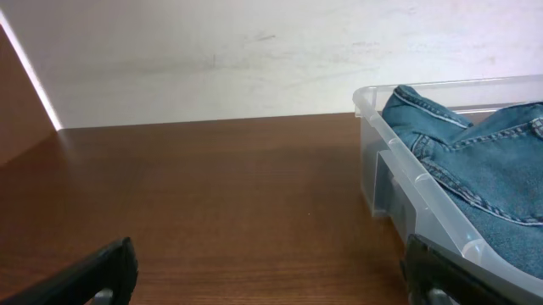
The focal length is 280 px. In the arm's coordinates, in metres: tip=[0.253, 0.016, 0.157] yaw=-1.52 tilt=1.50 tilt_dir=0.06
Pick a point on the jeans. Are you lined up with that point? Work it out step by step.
Jeans: pixel (484, 161)
Spot straight below the gripper: below the picture
Offset right in the picture ≈ 0.197 m
Offset up in the picture ≈ 0.157 m
Picture right, in the arm's axes = (cos(yaw), sin(yaw)) = (cos(-1.52), sin(-1.52)) = (0.051, -0.999)
Picture up, in the arm's axes = (-sin(yaw), cos(yaw)) = (0.999, 0.051)
Move = offset right × picture right + offset up × picture up = 0.197 × (0.051, -0.999) + 0.157 × (0.999, 0.051) = (0.167, -0.189) m
New position = tip + move = (0.253, 0.016) + (0.167, -0.189) = (0.420, -0.173) m
Length of the move = √(0.167² + (-0.189)²) = 0.252 m
Lined up (within 0.02 m)? 0.252 ≥ 0.02, so no
